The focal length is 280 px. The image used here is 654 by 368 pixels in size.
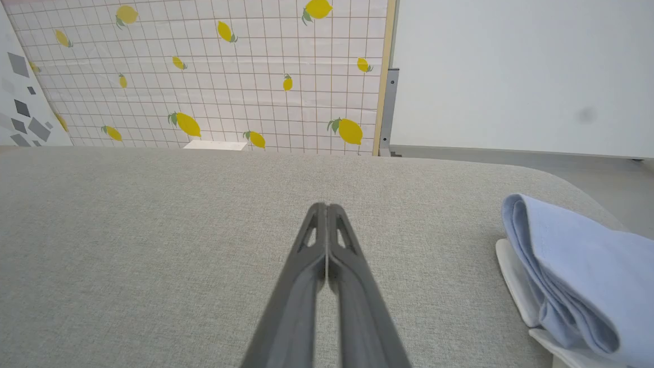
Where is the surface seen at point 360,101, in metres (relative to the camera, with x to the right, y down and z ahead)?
(0.106, -0.260, 0.885)

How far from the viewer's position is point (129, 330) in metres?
0.205

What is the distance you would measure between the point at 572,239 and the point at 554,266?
42 millimetres

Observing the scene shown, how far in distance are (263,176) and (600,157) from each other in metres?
1.377

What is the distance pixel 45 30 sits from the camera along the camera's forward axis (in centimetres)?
84.6

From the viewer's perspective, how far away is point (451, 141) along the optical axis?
1118mm

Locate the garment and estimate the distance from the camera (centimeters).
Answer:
(585, 270), 21.1 centimeters

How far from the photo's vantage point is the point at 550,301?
197 mm

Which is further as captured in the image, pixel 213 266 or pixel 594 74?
pixel 594 74

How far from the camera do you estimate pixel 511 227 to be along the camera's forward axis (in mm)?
246

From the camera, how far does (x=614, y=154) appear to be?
42.34 inches

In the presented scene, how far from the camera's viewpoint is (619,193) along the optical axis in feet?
3.203

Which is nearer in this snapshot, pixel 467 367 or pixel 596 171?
pixel 467 367

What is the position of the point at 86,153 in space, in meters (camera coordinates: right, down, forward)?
(-0.431, -0.054, 0.470)

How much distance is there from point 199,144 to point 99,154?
1.848 ft

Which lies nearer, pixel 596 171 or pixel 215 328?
pixel 215 328

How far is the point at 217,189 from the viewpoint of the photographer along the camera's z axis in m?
0.358

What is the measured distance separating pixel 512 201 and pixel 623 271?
93 mm
